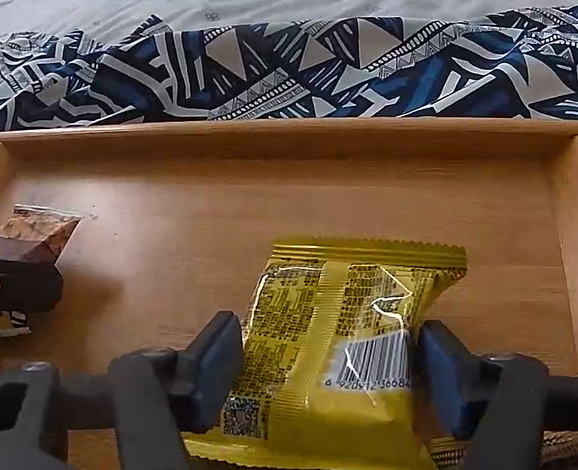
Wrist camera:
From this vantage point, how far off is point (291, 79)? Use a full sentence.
Along the camera's viewing axis, point (291, 79) is 33.2 centimeters out.
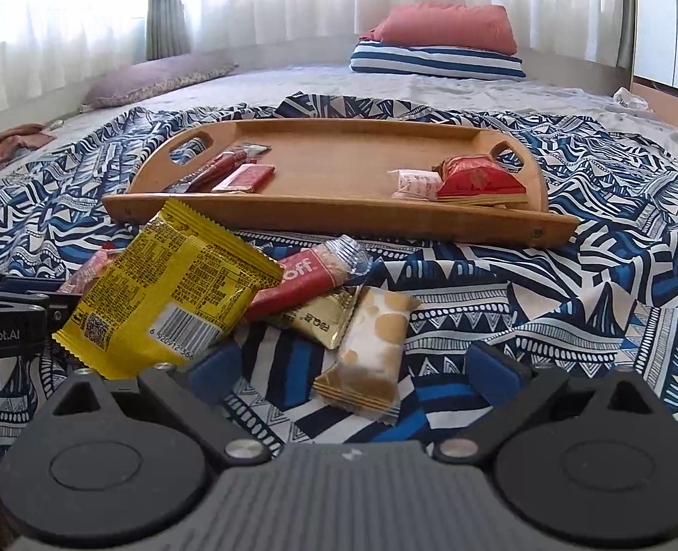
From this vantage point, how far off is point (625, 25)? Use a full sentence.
Along the camera's viewing axis, point (625, 25) is 99.2 centimeters out.
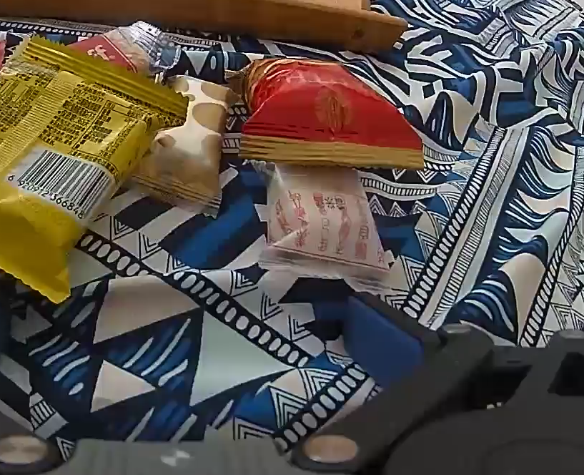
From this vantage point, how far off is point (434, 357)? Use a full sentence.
Along the camera's viewing axis, point (434, 357) is 8.5 centimeters out.
